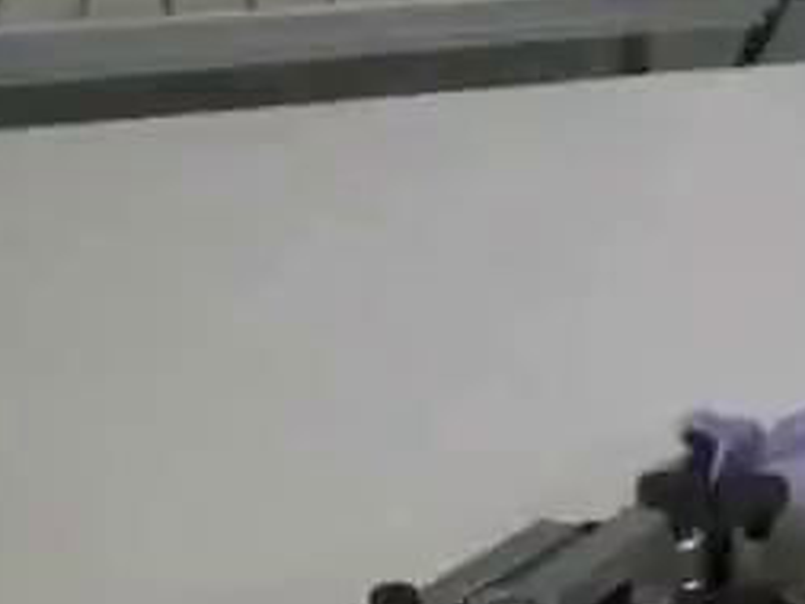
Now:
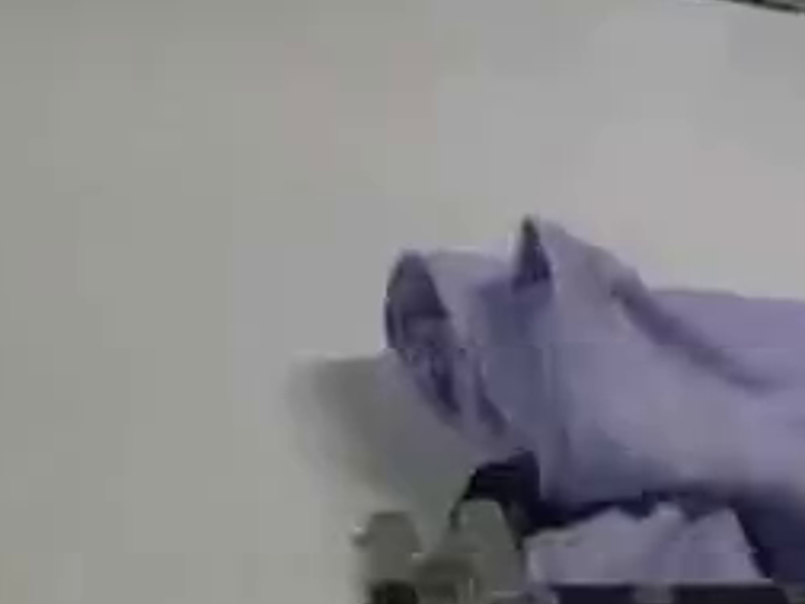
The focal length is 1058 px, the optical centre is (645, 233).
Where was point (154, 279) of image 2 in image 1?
out of view
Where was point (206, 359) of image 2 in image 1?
out of view
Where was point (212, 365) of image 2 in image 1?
out of view
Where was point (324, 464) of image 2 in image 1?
out of view
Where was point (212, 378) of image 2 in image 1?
out of view
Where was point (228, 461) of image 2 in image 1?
out of view
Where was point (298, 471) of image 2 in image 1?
out of view
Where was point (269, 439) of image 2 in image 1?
out of view
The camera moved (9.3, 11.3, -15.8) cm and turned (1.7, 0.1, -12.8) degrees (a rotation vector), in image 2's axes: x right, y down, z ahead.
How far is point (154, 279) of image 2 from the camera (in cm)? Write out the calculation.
Match in image 1: out of view, so can't triangulate
Depth ≈ 25.1 cm
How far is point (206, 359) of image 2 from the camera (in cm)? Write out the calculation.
Match in image 1: out of view, so can't triangulate
Depth ≈ 23.1 cm
